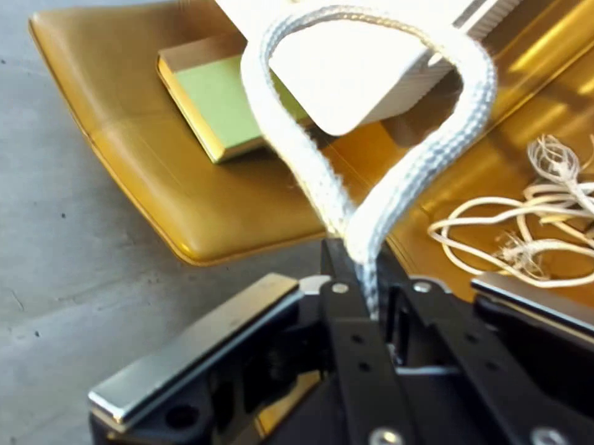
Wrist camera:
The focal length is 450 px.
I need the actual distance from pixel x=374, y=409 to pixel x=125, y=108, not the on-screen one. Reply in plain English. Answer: About 45.7 cm.
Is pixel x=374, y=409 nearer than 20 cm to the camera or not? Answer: yes
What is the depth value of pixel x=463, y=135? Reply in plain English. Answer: It's 16.2 cm away.
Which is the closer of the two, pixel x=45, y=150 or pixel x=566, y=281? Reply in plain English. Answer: I'd say pixel x=566, y=281.
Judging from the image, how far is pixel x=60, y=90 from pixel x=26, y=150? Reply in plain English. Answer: ~14.4 cm
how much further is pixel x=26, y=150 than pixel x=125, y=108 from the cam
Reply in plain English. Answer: Estimated 9.4 cm.
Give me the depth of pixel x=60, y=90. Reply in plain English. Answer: 45.9 cm from the camera.
